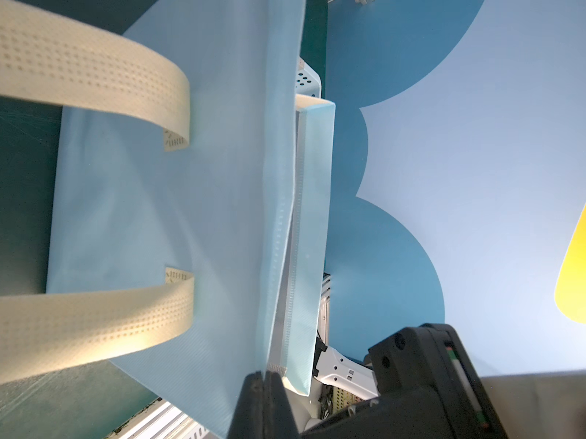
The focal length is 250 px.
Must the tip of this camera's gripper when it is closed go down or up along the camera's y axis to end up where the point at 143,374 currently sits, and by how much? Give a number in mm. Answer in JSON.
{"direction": "down", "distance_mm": 26}

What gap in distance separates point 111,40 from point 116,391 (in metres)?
0.41

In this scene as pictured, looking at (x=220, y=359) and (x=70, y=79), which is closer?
(x=70, y=79)

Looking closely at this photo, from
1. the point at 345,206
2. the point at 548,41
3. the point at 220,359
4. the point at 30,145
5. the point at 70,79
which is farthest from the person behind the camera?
the point at 345,206

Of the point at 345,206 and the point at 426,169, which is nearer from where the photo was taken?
the point at 426,169

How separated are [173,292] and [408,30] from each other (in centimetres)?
71.3

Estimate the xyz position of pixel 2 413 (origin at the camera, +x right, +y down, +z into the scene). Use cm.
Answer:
(-30.2, 18.8, 21.4)

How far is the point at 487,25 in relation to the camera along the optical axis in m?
0.53

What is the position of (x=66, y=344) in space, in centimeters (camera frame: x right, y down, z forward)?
(-7.7, 3.9, 7.3)

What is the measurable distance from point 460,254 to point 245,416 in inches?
26.67

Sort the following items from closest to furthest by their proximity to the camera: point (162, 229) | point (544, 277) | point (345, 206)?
1. point (162, 229)
2. point (544, 277)
3. point (345, 206)

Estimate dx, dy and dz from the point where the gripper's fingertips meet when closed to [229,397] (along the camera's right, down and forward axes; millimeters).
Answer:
(-17, 14, 4)

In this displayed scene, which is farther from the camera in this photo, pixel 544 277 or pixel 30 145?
pixel 544 277

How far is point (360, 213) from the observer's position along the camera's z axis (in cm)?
71.8

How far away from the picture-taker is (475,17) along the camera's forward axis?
53.7cm

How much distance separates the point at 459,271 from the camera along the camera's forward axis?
61.9 centimetres

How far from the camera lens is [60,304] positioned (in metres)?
0.07

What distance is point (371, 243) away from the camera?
718mm

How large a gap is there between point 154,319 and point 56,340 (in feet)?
0.10

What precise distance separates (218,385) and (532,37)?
28.06 inches

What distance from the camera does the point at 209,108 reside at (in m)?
0.10

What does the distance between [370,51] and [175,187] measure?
67.9cm

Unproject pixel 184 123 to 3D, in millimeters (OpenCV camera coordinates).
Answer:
(-46, -37, 101)

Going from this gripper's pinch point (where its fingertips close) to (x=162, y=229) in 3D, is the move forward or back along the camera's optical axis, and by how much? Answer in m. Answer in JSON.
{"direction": "forward", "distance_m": 0.030}

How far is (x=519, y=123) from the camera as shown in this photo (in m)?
0.53

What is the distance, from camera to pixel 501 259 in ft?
1.89

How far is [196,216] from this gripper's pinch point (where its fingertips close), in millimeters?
68
